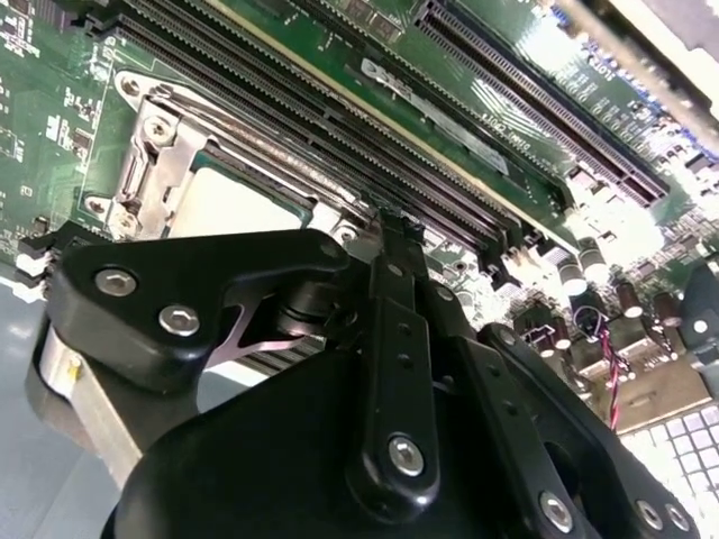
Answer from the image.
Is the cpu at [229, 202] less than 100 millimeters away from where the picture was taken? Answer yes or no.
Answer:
No
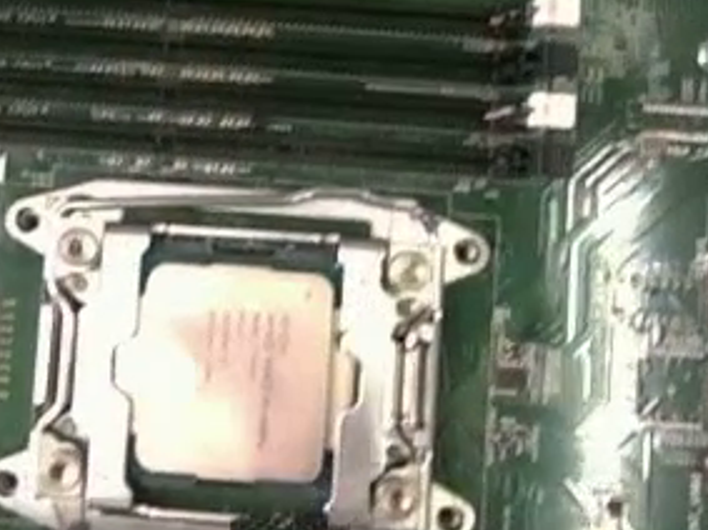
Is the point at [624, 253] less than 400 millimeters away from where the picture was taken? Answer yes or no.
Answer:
Yes
